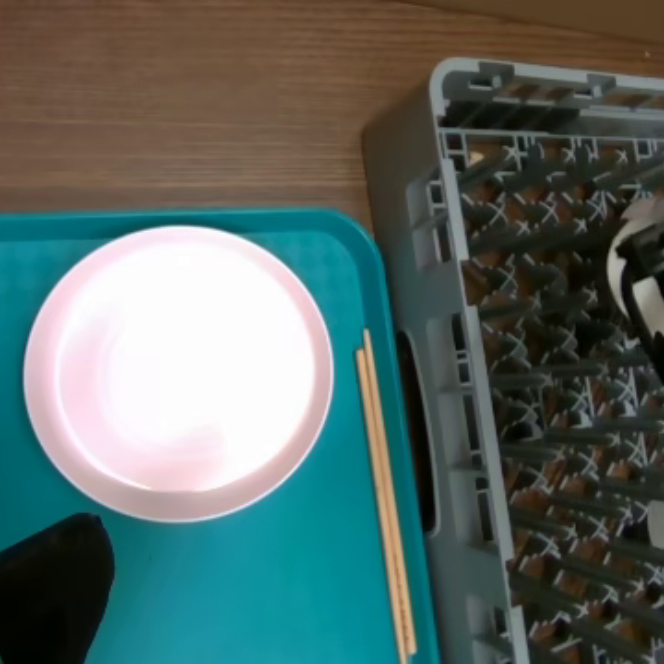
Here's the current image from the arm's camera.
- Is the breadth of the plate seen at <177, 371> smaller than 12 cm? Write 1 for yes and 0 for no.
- 0
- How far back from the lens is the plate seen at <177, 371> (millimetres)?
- 391 mm.
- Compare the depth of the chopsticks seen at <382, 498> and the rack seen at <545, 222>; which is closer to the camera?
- The chopsticks.
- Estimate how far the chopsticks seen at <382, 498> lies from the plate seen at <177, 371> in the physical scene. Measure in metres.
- 0.170 m.
